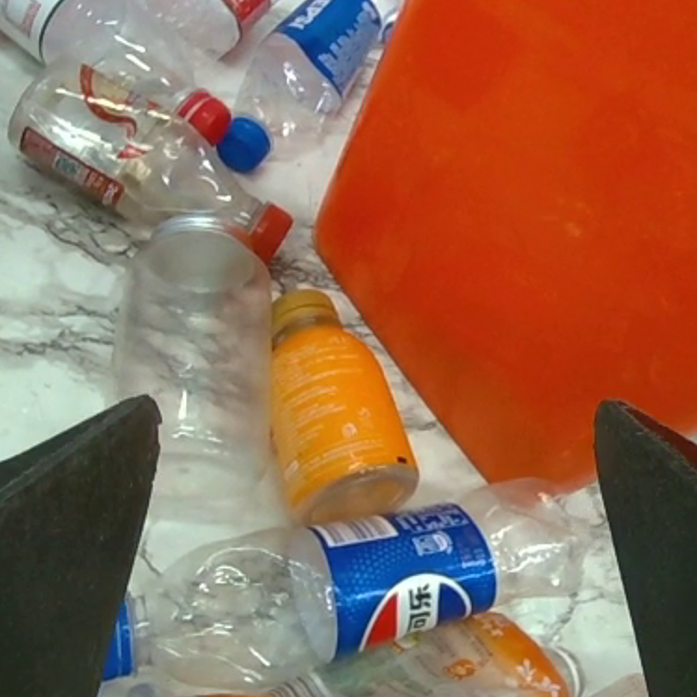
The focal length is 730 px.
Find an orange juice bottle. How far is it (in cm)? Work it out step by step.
Pixel: (347, 459)
Opposite edges: (272, 416), (388, 390)
Size in pixels = sqrt((388 - 272)**2 + (416 - 390)**2) = 119 px
Physical size ~ 5.6 cm
Depth = focal length * physical size / size in pixels = 730 * 5.6 / 119 = 34.4 cm
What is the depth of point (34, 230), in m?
0.384
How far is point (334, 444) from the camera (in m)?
0.327
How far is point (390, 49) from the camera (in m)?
0.346
